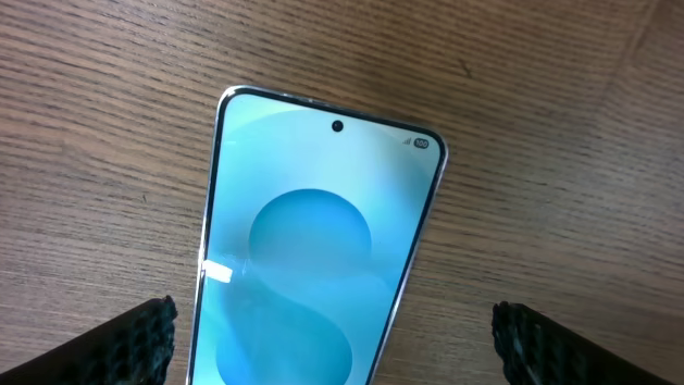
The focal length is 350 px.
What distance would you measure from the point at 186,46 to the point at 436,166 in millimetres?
84

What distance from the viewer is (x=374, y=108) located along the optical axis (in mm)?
112

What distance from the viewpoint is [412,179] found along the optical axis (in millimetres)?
111

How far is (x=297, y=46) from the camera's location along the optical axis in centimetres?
10.5

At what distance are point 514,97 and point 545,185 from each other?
3.4cm

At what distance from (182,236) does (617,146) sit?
0.509ft

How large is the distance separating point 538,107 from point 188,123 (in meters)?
0.113

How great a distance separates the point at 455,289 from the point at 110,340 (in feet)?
0.369

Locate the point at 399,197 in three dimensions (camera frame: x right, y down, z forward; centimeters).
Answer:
(1.8, 0.2, 11.3)

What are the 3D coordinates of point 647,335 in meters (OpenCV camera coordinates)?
(0.132, 0.062, 0.150)

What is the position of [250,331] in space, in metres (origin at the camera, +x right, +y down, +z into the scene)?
(-0.033, 0.051, 0.128)

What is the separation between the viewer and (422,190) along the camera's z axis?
113 mm

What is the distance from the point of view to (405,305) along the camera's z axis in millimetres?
137

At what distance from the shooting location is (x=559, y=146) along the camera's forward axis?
0.121 meters

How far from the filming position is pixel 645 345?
0.152 m

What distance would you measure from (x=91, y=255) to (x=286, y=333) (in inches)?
2.91

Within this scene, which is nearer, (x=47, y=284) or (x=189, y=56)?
(x=189, y=56)

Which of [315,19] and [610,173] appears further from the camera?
[610,173]

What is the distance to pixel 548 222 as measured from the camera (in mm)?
130

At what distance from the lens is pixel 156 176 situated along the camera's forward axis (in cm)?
11.5
